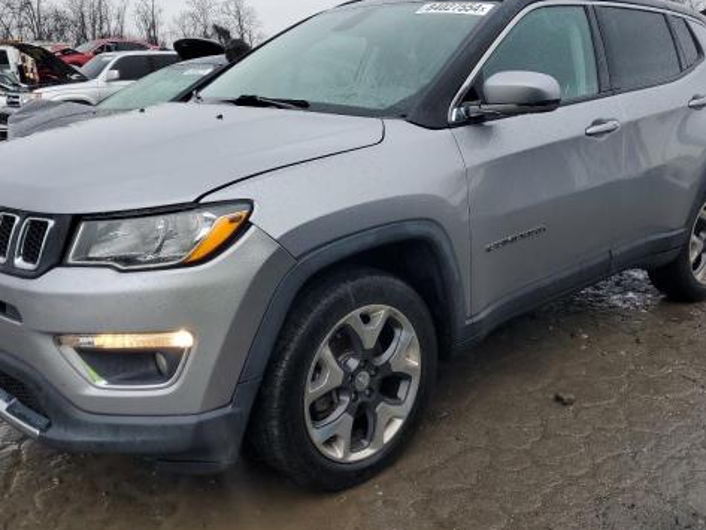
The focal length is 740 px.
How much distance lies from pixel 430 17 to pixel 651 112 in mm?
1258

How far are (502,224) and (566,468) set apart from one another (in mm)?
948

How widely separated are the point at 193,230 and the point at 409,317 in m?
0.89

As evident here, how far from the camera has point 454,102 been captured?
2.80 metres

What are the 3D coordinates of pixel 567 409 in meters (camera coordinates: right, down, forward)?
(0.94, 0.63, 3.26)

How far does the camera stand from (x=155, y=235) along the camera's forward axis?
2.13 meters

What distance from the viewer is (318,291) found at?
2394mm

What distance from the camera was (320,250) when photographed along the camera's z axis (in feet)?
7.54

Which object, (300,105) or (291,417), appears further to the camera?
(300,105)

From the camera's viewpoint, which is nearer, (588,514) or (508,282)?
(588,514)

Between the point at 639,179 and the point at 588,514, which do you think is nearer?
the point at 588,514

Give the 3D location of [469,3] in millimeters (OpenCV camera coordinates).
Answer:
(508, -1140, 3200)

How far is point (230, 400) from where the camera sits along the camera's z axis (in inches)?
87.3

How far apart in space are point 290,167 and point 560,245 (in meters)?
1.43

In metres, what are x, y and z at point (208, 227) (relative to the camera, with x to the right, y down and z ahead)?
(-0.41, -0.11, 2.12)

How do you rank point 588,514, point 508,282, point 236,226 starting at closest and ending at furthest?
1. point 236,226
2. point 588,514
3. point 508,282

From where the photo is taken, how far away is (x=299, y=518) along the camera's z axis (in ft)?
8.38

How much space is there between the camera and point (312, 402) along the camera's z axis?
2.49 meters

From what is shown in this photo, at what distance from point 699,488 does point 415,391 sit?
3.46ft

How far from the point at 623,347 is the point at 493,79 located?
188cm

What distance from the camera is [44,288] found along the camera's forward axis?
211 cm

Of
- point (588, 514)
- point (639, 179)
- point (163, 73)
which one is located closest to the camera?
point (588, 514)

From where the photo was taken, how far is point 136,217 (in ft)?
6.98
